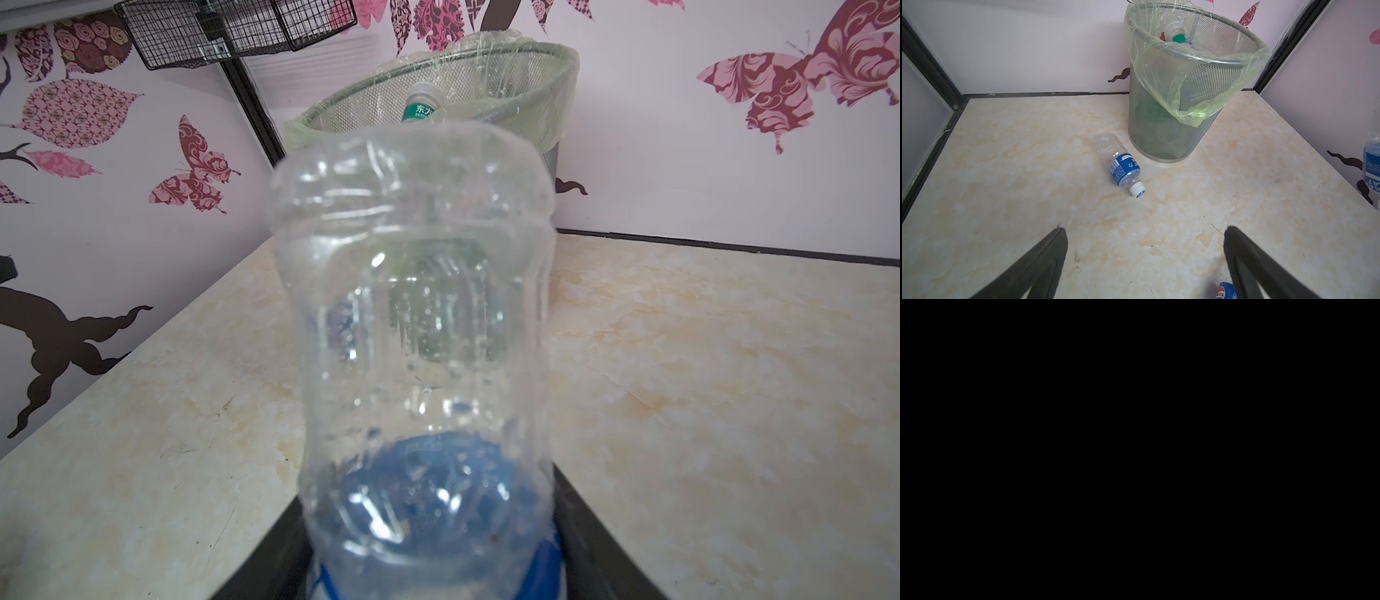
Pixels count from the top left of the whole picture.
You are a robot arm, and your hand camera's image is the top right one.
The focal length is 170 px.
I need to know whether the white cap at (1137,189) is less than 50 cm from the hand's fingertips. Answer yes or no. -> Yes.
